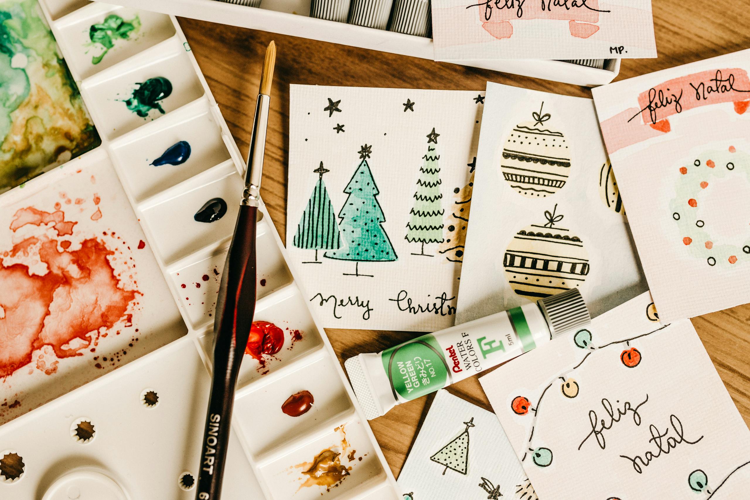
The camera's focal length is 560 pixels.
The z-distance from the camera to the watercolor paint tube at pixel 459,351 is 16 centimetres.
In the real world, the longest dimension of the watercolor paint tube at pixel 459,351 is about 7 centimetres.
